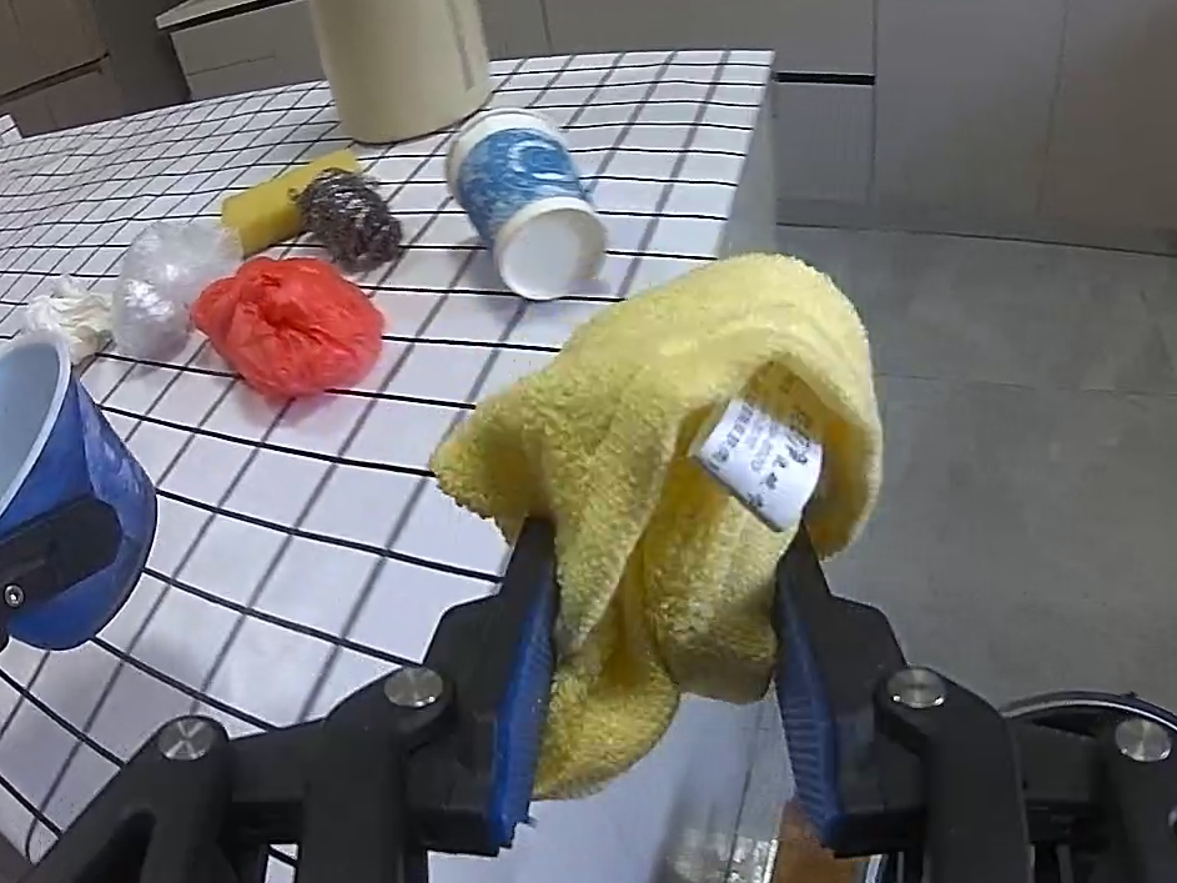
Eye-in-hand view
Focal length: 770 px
**If the gripper drifted off the blue cup at x=14, y=443 and ended up over the blue-patterned cup at x=513, y=172, which way did it drift, right or left?**
right

**Tap the blue-patterned cup at x=513, y=172 on its side nearest the blue cup at x=14, y=443. Does it scoot right or left as the camera sees it?**
right

